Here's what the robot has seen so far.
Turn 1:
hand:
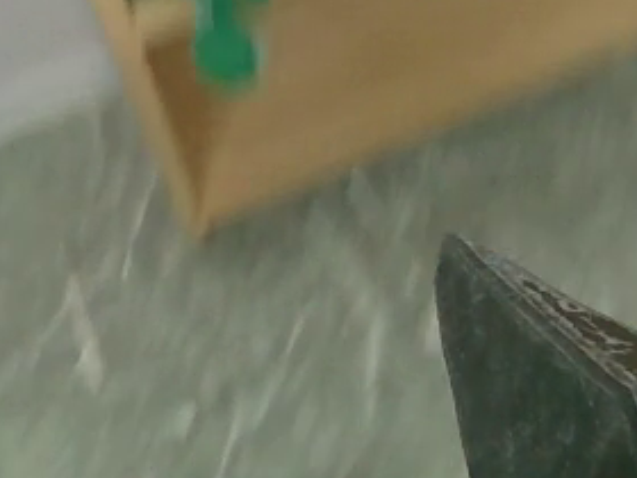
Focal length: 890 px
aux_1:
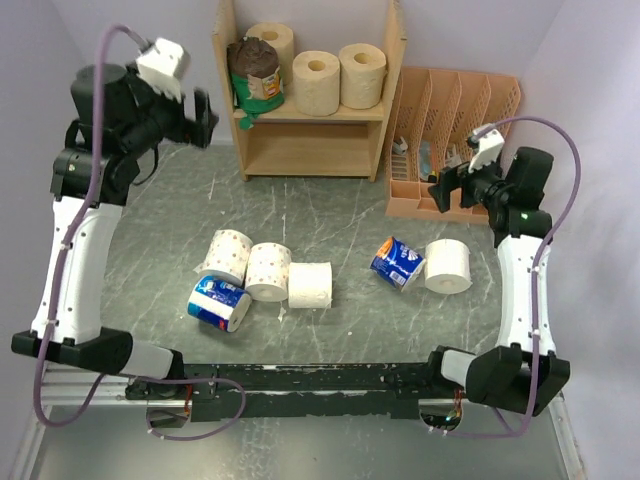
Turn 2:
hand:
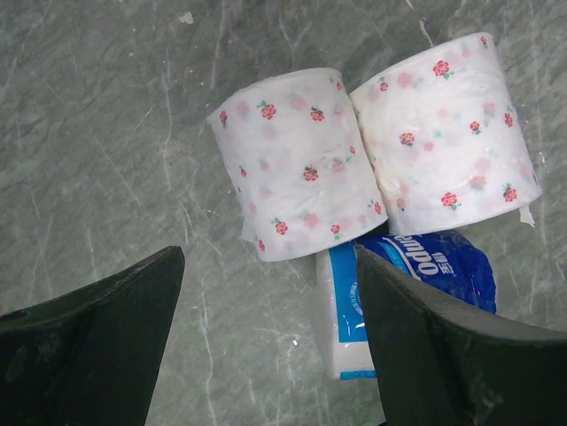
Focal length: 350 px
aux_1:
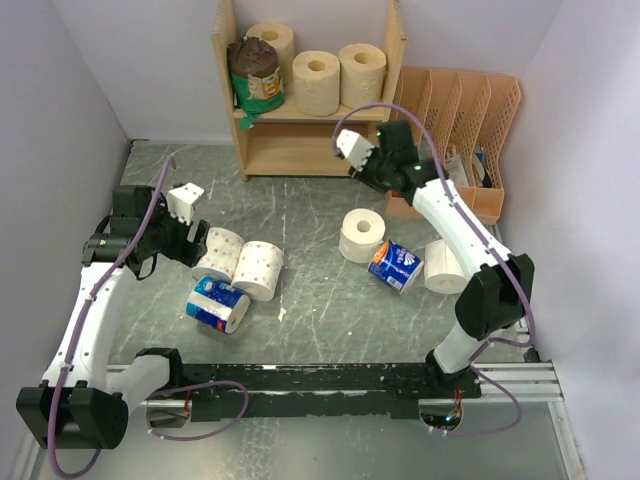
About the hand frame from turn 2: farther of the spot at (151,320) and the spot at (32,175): the spot at (32,175)
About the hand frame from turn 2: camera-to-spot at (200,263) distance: 0.339 m
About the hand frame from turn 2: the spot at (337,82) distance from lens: 0.241 m
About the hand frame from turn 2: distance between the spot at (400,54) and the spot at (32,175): 0.375 m
